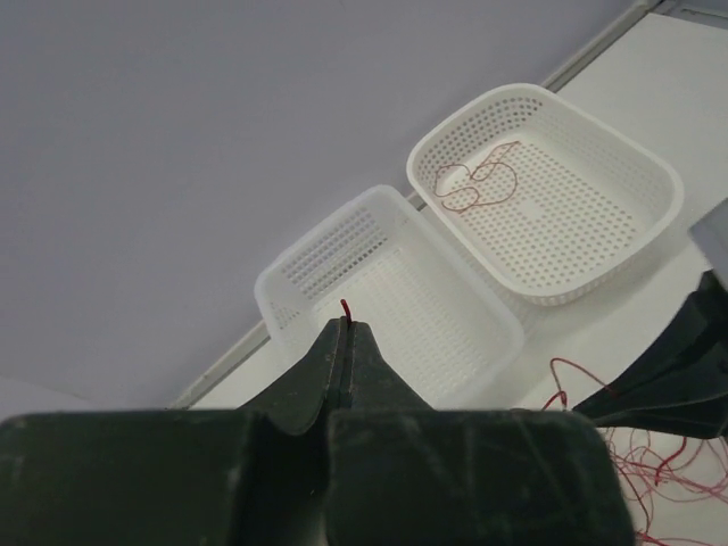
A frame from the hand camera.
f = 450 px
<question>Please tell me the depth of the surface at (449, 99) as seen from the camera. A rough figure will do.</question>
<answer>70 cm</answer>
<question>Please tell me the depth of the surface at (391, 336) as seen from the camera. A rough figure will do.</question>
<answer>65 cm</answer>
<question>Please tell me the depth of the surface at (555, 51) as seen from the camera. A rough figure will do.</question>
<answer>76 cm</answer>
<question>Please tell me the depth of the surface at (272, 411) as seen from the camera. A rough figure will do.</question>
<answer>8 cm</answer>
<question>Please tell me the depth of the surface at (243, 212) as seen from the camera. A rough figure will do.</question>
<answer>63 cm</answer>
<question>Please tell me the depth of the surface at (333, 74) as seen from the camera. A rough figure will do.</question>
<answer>58 cm</answer>
